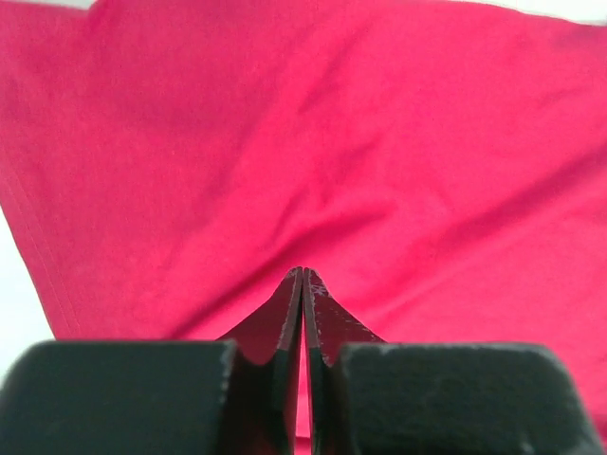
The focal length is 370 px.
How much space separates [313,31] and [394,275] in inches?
6.51

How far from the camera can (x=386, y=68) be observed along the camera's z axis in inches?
8.43

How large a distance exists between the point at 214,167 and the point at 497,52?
0.591ft

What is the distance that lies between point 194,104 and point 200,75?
0.017 m

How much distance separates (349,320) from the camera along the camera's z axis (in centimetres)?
9.1

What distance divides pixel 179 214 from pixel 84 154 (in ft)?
0.214

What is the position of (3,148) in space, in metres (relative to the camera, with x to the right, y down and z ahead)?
(-0.178, -0.050, 0.217)

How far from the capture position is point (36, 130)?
0.713 feet

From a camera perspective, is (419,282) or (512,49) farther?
(419,282)

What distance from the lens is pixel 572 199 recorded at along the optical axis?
25.2 cm

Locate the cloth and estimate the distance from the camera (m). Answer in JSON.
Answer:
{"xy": [332, 142], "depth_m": 0.227}

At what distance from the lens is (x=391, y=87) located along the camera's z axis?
21.8cm

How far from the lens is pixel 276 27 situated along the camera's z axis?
0.204 m

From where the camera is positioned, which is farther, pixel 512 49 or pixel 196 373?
pixel 512 49

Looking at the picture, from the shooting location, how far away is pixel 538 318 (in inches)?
11.47

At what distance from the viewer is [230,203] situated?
0.238 metres

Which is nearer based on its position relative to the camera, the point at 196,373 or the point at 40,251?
the point at 196,373

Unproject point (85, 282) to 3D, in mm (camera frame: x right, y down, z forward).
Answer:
(-151, 34, 254)
